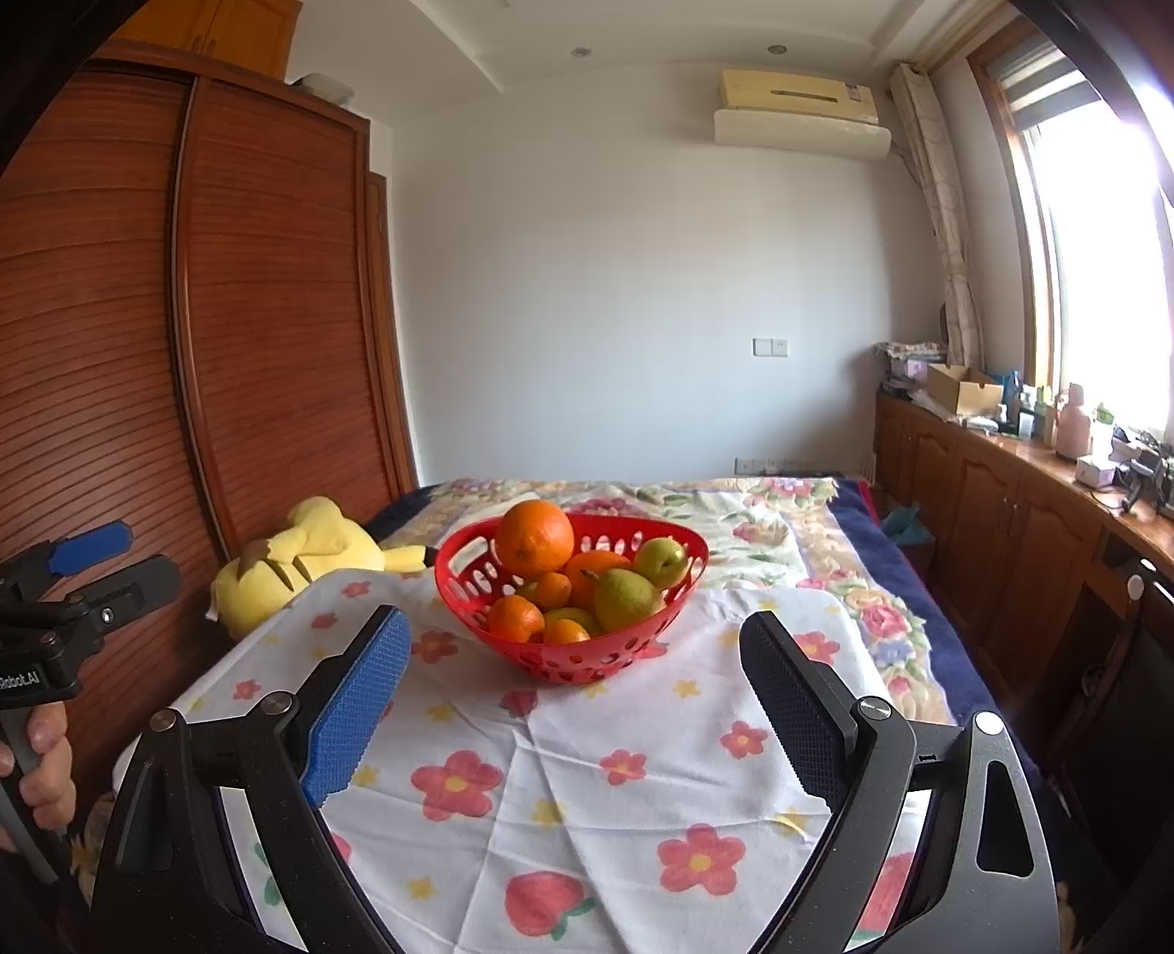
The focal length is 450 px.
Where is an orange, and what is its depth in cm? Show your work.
Pixel: (536, 538)
Edge pixels: (497, 553), (570, 524)
Span in the image = √((570 − 497)² + (553 − 524)²) = 79 px
Physical span ≈ 7.5 cm
Depth = focal length × physical span ÷ span in the image = 450 × 7.5 ÷ 79 = 42.7 cm
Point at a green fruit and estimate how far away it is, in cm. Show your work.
Pixel: (625, 597)
Edge pixels: (594, 606), (654, 586)
Span in the image = √((654 − 594)² + (606 − 586)²) = 63 px
Physical span ≈ 5.1 cm
Depth = focal length × physical span ÷ span in the image = 450 × 5.1 ÷ 63 = 36.4 cm
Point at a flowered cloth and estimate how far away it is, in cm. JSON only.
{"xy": [637, 809], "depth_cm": 24.2}
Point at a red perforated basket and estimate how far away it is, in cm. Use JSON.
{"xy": [470, 584], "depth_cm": 42.9}
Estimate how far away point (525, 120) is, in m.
1.739
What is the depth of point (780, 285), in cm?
181.8
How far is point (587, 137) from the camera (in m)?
1.728
